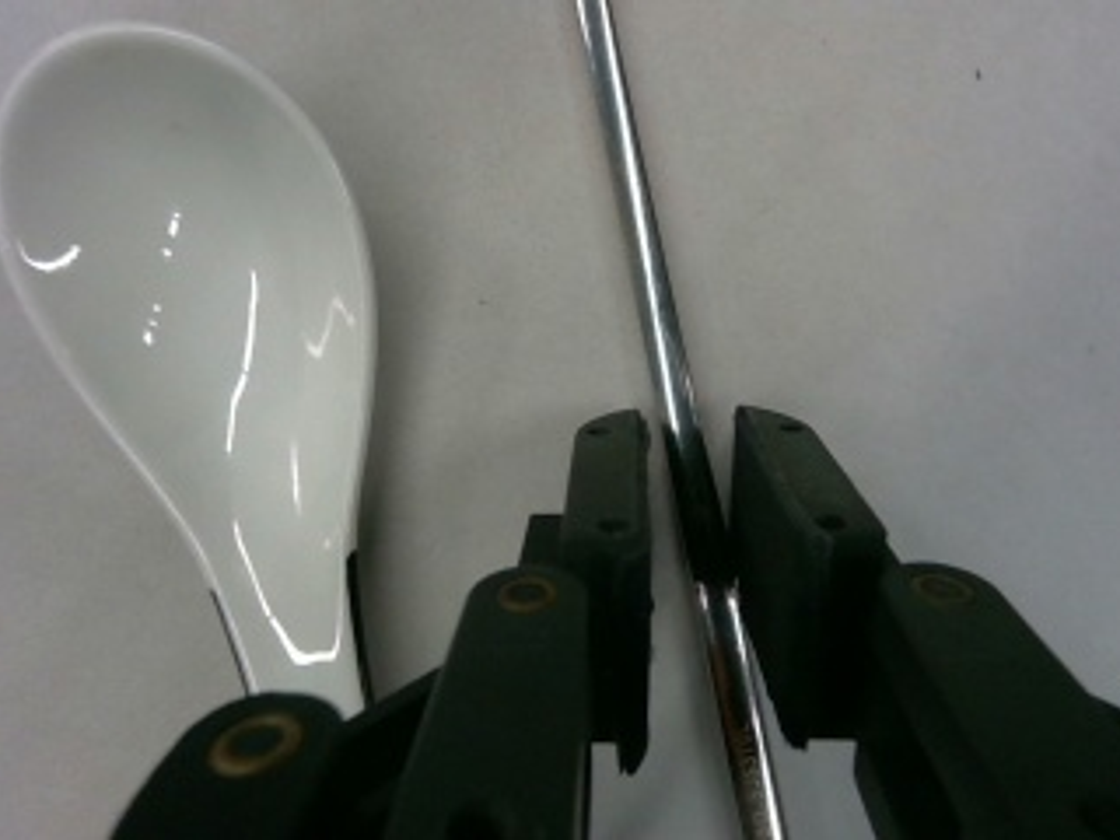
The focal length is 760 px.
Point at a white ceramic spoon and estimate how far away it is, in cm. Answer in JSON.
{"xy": [176, 218], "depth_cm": 10.0}
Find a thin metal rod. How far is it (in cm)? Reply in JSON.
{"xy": [701, 516], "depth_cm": 9.7}
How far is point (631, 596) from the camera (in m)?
0.070
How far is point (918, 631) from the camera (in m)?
0.063
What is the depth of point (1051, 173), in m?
0.114
